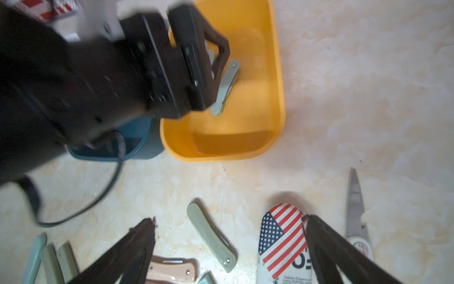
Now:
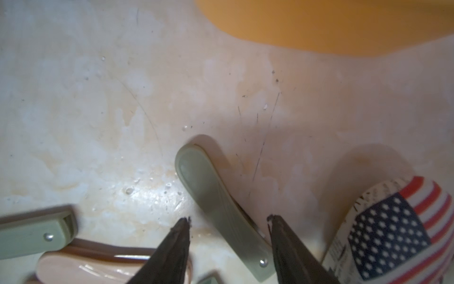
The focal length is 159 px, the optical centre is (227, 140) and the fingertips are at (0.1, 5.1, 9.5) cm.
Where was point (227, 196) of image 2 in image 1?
[208, 225]
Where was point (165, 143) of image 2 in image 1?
[184, 203]
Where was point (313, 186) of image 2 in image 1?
[249, 216]
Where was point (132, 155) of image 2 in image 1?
[172, 210]
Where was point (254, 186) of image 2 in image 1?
[221, 219]
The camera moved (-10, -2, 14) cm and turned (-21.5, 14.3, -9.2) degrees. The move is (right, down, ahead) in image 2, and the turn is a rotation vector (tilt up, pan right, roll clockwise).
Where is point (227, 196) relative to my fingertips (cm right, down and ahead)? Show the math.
Same point in image 1: (208, 225)
Lens distortion: small
With the camera's turn undone = (208, 225) rotated by (21.5, -14.3, 9.2) degrees = (162, 155)
Shift in x = 162 - 227 = -65 px
Pixels from centre = 162 - 227 = -65 px
Depth = (focal length × move right - pixels from centre × move ahead) / shift = (159 × (-10) - (-65) × 14) / (-65) = (-1590 - (-910)) / (-65) = -680 / (-65) = 10.5 cm
Right of the camera ≈ 0.0 cm
Down from the camera ≈ 3.5 cm
Offset = (right, down, depth) - fingertips = (0.0, 3.5, 10.5) - (0.1, 5.1, 9.5) = (-0.1, -1.6, 1.0) cm
Is that point where the fingertips would close? no
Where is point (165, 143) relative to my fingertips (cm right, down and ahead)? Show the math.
Same point in image 1: (184, 203)
Lens distortion: small
With the camera's turn undone = (184, 203) rotated by (21.5, -14.3, 9.2) degrees = (136, 132)
Shift in x = 136 - 165 = -29 px
Pixels from centre = 136 - 227 = -91 px
Depth = (focal length × move right - pixels from centre × move ahead) / shift = (159 × (-10) - (-91) × 14) / (-29) = (-1590 - (-1274)) / (-29) = -316 / (-29) = 10.9 cm
Right of the camera = (x - centre x) × depth / focal length = (165 - 227) × 10.9 / 159 = -4.3 cm
Down from the camera = (y - centre y) × depth / focal length = (143 - 140) × 10.9 / 159 = 0.2 cm
Offset = (right, down, depth) - fingertips = (-4.3, 0.2, 10.9) - (0.1, 5.1, 9.5) = (-4.4, -4.9, 1.4) cm
Is that point where the fingertips would close? no
